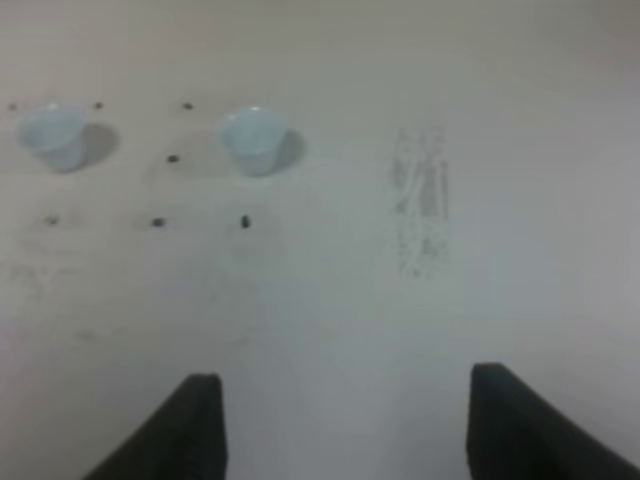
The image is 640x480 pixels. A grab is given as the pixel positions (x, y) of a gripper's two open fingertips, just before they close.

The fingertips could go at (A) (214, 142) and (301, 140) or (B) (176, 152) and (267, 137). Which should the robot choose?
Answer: A

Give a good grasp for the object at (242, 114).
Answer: [[208, 163], [301, 147]]

